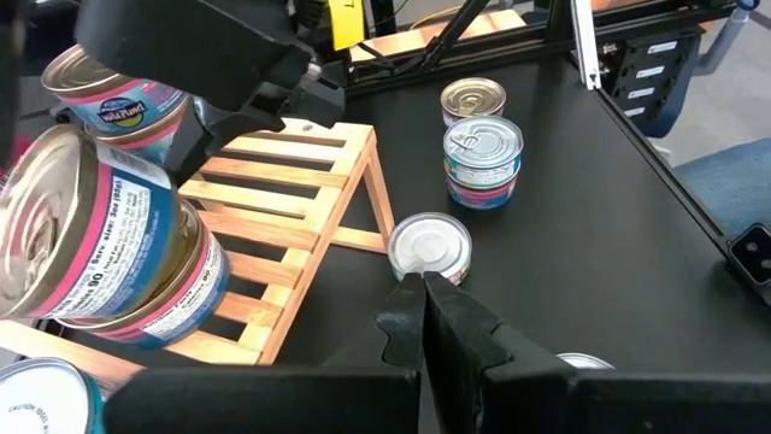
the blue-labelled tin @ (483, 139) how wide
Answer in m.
0.078 m.

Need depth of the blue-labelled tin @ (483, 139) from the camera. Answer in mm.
419 mm.

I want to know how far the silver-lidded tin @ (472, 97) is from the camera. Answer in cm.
52.6 cm.

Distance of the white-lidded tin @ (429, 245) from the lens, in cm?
40.1 cm.

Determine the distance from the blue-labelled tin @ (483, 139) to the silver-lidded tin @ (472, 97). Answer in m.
0.134 m.

